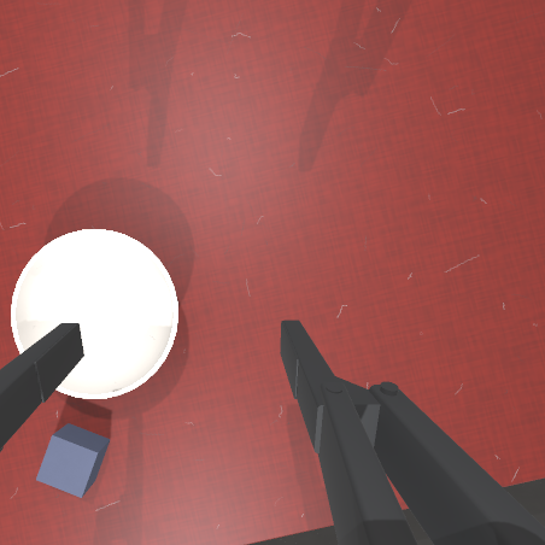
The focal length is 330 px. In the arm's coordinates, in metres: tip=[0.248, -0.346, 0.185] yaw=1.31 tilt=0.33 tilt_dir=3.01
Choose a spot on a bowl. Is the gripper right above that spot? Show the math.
Bowl: pixel (104, 308)
Where the gripper would land: (205, 321)
Error right in the image ≈ -0.072 m
Error up in the image ≈ 0.011 m
Image right, in the arm's axes = (cos(yaw), sin(yaw)) = (cos(1.31), sin(1.31)) = (0.258, 0.966)
Image up, in the arm's axes = (-sin(yaw), cos(yaw)) = (-0.966, 0.258)
Move = error right × image right + error up × image up = -0.072 × (0.258, 0.966) + 0.011 × (-0.966, 0.258) = (-0.029, -0.067) m
Goal = tip + move = (0.248, -0.346) + (-0.029, -0.067) = (0.219, -0.413) m
Length of the move = √((-0.029)² + (-0.067)²) = 0.073 m
Lined up (within 0.02 m)? 0.073 ≥ 0.02, so no
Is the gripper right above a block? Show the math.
Block: pixel (72, 459)
Where the gripper would land: (205, 321)
Error right in the image ≈ -0.087 m
Error up in the image ≈ -0.089 m
Image right, in the arm's axes = (cos(yaw), sin(yaw)) = (cos(1.31), sin(1.31)) = (0.258, 0.966)
Image up, in the arm's axes = (-sin(yaw), cos(yaw)) = (-0.966, 0.258)
Move = error right × image right + error up × image up = -0.087 × (0.258, 0.966) + (-0.089) × (-0.966, 0.258) = (0.064, -0.107) m
Goal = tip + move = (0.248, -0.346) + (0.064, -0.107) = (0.312, -0.453) m
Length of the move = √(0.064² + (-0.107)²) = 0.125 m
Lined up (within 0.02 m)? 0.125 ≥ 0.02, so no
